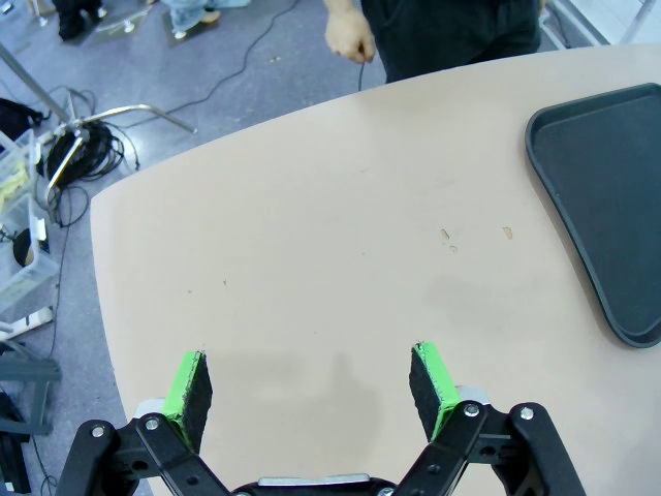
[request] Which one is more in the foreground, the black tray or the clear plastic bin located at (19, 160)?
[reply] It looks like the black tray is nearer.
